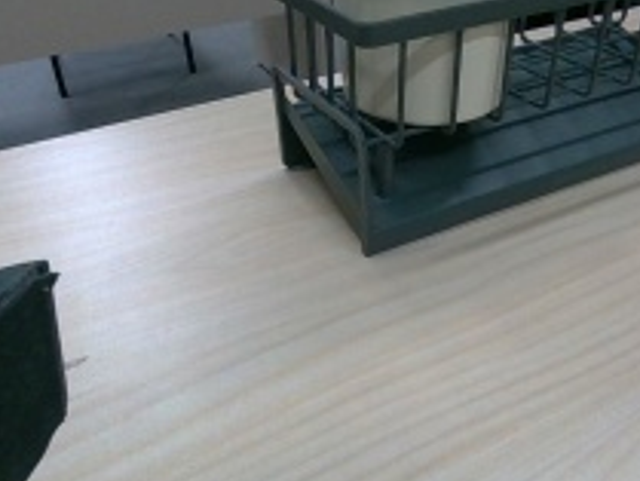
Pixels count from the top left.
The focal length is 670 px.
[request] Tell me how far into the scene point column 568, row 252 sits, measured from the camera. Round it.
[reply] It's about 30 centimeters away.
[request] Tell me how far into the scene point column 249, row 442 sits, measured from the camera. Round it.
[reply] It's about 22 centimeters away.
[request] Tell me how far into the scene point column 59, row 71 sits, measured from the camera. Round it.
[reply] It's about 212 centimeters away.
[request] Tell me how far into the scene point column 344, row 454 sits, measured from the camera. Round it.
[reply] It's about 22 centimeters away.
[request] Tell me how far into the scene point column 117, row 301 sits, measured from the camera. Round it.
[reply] It's about 29 centimeters away.
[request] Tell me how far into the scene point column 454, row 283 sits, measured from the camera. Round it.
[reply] It's about 28 centimeters away.
